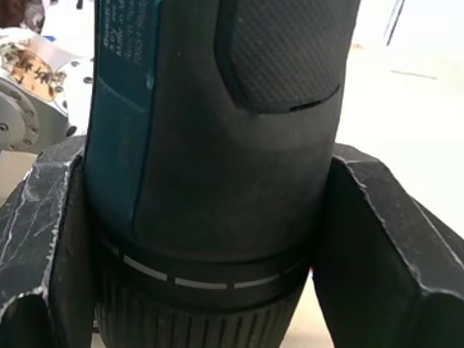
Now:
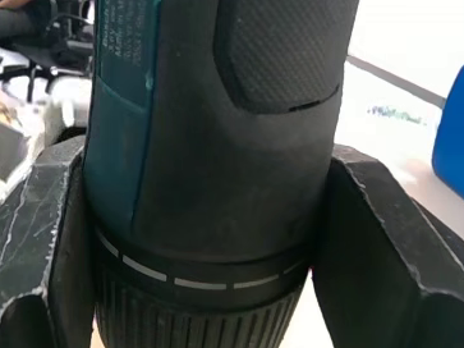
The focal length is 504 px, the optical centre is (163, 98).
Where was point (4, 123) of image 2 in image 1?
moved
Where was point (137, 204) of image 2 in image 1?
on the gripper
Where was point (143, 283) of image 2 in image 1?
on the gripper
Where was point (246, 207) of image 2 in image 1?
on the gripper
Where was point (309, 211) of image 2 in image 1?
on the gripper
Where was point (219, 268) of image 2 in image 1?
on the gripper
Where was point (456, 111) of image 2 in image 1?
out of view
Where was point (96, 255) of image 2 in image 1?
on the gripper
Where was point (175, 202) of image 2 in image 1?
on the gripper
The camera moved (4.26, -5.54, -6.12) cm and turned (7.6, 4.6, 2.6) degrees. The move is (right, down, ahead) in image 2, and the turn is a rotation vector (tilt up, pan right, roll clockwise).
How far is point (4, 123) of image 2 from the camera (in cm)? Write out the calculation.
Same point in image 1: it moved, so can't triangulate
Estimated depth ≈ 34.3 cm
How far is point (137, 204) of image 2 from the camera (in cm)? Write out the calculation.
Same point in image 1: it moves with the camera, so can't triangulate
Estimated depth ≈ 6.8 cm
